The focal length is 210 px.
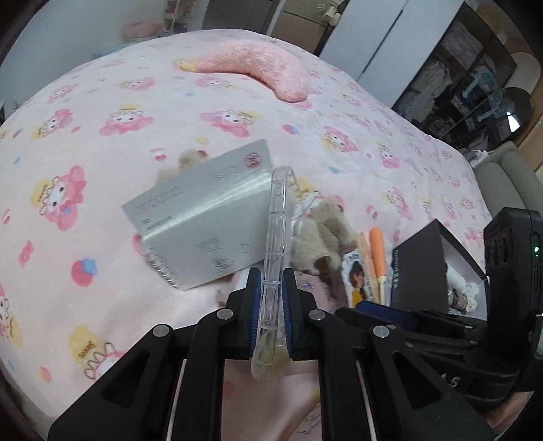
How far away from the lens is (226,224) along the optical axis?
0.560ft

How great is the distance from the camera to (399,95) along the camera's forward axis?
1.310m

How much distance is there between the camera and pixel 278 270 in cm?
11.9

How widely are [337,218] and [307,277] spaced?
8.2 centimetres

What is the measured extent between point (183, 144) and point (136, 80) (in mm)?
274

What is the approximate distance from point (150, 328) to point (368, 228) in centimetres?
32.5

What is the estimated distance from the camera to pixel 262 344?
0.105 meters

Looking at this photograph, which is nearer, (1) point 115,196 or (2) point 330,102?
(1) point 115,196

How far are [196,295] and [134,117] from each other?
0.951 feet

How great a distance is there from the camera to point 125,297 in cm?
15.2

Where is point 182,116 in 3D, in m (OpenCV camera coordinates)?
(-0.143, -0.171, 0.289)

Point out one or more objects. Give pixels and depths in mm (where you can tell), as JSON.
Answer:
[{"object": "grey spiral notebook", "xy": [203, 217], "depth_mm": 163}, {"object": "pink cartoon-print bedspread", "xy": [101, 135], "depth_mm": 214}, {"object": "clear phone case", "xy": [276, 237]}, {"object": "pink crescent plush pillow", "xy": [257, 71], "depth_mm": 465}]

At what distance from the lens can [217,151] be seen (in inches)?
10.83

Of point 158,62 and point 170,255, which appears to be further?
point 158,62

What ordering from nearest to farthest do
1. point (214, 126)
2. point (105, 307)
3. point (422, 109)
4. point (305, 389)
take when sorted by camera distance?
point (105, 307) → point (305, 389) → point (214, 126) → point (422, 109)

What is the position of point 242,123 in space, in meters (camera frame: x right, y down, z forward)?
(-0.047, -0.167, 0.325)

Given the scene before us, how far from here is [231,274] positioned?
0.689 feet

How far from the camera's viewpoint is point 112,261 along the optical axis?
0.528ft
